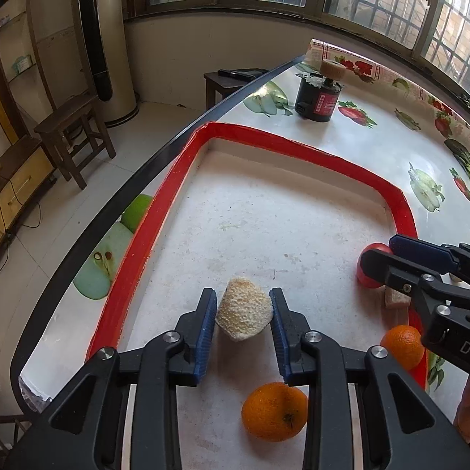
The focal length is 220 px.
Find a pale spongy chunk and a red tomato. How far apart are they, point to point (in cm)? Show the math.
Pale spongy chunk: at (243, 312), depth ≈ 10.0 cm
Red tomato: at (370, 276), depth ≈ 12.5 cm
Gap across the image ≈ 8.2 cm
Depth gap = 12.5 − 10.0 = 2.5 cm
Straight-line distance = √(gap across the image² + depth gap²) = √(8.2² + 2.5²) = 8.6 cm
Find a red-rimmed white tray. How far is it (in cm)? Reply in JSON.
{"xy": [282, 144], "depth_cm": 18.1}
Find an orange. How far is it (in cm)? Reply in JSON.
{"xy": [274, 412], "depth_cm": 8.0}
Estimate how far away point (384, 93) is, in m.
0.380
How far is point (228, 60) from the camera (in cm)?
113.2
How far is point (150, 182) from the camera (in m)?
0.173
